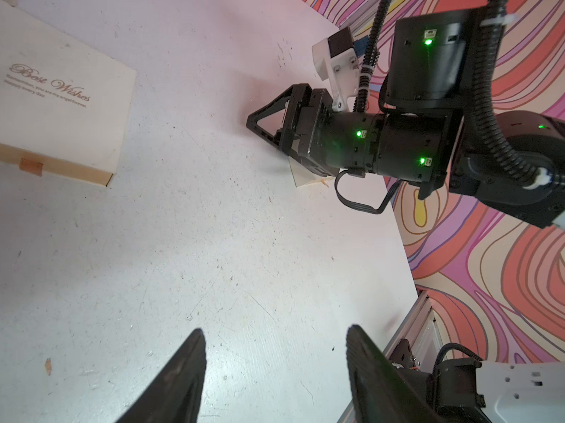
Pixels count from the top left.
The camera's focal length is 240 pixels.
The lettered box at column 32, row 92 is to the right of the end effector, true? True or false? false
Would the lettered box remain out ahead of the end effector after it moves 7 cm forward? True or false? true
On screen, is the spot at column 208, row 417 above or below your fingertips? below
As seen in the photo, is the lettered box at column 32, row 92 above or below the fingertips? above
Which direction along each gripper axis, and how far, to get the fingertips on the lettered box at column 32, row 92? 15.6 cm left / 8.2 cm up / 10.6 cm forward
